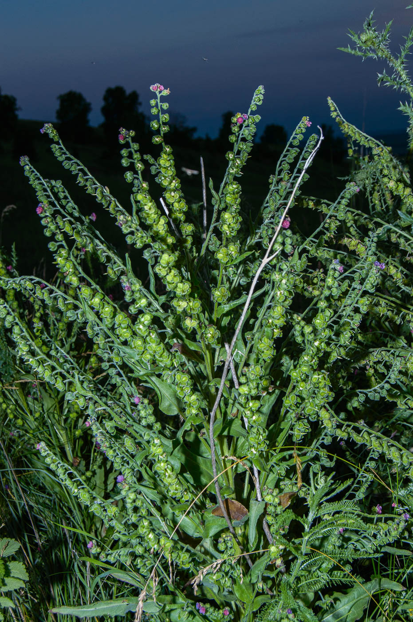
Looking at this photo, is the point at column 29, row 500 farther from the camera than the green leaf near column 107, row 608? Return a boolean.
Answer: True
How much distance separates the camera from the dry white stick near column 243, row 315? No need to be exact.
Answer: 31 inches.
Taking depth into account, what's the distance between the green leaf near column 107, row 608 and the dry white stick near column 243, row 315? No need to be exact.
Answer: 16 inches.
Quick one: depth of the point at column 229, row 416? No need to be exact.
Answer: 35 inches.
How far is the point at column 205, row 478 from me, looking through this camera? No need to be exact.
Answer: 35 inches.
